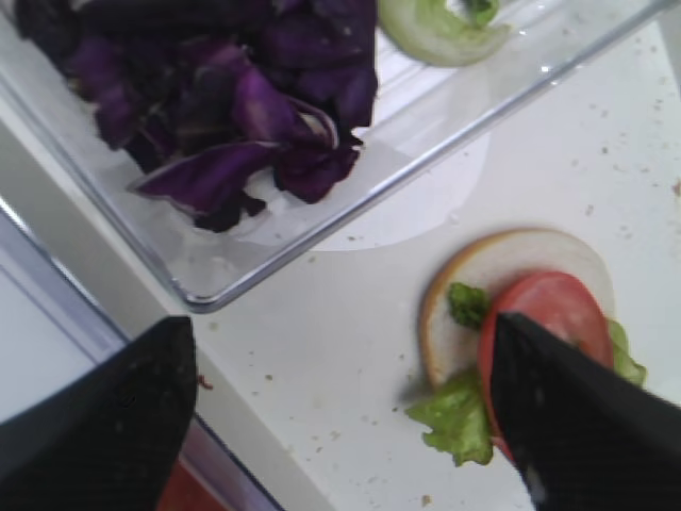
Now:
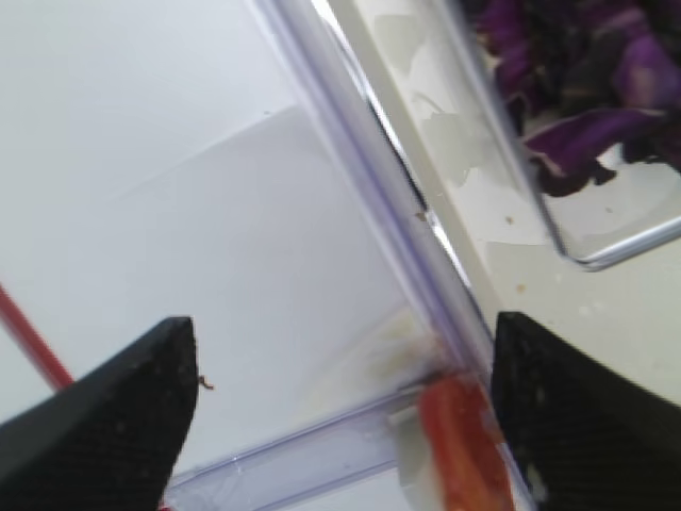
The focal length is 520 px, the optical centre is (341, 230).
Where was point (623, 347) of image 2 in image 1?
[327, 362]
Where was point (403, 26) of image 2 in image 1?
[9, 72]
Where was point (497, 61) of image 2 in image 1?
[94, 107]
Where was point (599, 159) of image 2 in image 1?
[248, 190]
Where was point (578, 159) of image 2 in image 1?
[215, 195]
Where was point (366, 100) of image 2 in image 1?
out of view
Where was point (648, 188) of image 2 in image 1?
[310, 211]
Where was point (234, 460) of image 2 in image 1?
out of view
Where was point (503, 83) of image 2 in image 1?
[108, 129]
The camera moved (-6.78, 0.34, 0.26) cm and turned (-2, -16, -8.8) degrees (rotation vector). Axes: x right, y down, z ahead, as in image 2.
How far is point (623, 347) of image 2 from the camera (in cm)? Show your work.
Match in image 1: (327, 362)
Lens distortion: small
Corrected for the turn = (327, 362) rotated by (2, 16, 8.8) degrees = (455, 354)
Parallax in x = 455 − 623 = -168 px
Pixels from centre = 455 − 341 = 114 px
Depth = (focal length × move right − pixels from centre × move ahead) / parallax = (520 × (-6.78) − 114 × 0.26) / (-168) = (-3525.6 − 29.64) / (-168) = -3555.24 / (-168) = 21.2 cm
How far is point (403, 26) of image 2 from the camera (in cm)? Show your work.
Match in image 1: (9, 72)
Lens distortion: small
Corrected for the turn = (9, 72) rotated by (2, 16, 8.8) degrees = (208, 38)
Parallax in x = 208 − 403 = -195 px
Pixels from centre = 208 − 341 = -133 px
Depth = (focal length × move right − pixels from centre × move ahead) / parallax = (520 × (-6.78) − (-133) × 0.26) / (-195) = (-3525.6 − (-34.58)) / (-195) = -3491.02 / (-195) = 17.9 cm
